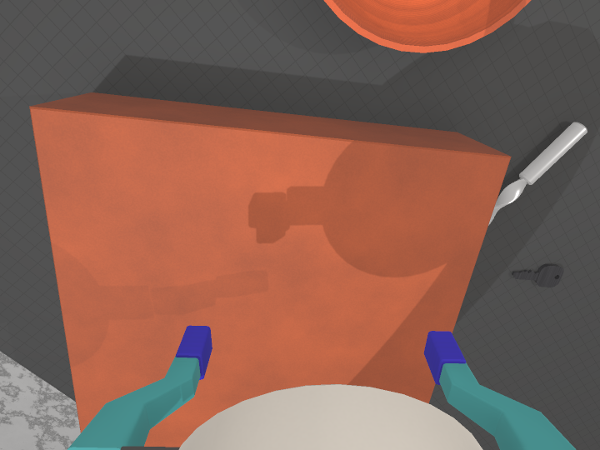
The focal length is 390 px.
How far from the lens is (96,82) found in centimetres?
23.2

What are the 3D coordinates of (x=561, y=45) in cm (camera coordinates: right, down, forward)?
(15.9, -10.9, 23.8)

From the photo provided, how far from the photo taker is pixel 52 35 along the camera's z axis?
221 millimetres

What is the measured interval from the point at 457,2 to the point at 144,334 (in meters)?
0.26

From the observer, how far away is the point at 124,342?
0.23 metres

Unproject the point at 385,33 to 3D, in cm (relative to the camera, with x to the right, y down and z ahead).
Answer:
(4.4, -9.8, 20.1)

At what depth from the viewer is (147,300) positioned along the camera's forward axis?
21.8 cm

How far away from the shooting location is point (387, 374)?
0.820 ft

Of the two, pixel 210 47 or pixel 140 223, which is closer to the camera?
pixel 140 223

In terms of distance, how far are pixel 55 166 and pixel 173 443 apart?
0.20 m

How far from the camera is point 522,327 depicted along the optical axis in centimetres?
32.6

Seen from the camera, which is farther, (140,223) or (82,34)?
(82,34)

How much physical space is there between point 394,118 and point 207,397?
0.704 ft

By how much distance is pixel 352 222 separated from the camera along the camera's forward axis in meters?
0.20

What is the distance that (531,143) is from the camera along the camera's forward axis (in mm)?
262

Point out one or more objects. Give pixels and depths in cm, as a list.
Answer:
- key [542, 275]: 30.2 cm
- box [254, 247]: 20.8 cm

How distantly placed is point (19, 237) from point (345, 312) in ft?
0.74
